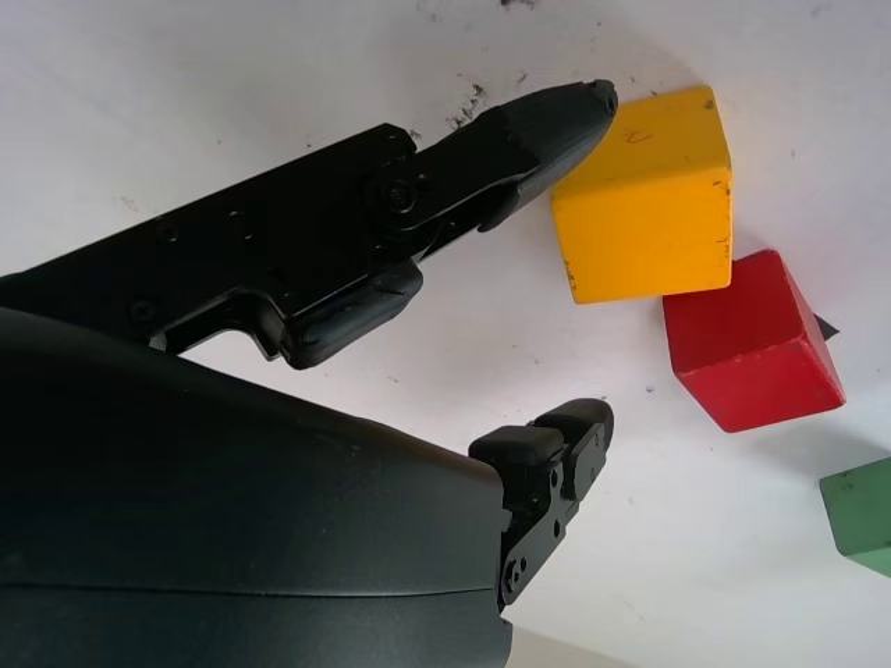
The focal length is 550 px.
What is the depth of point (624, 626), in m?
0.583
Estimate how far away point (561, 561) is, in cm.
48.0
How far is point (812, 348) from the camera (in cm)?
18.2
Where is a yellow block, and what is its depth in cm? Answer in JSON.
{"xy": [645, 196], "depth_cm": 15.2}
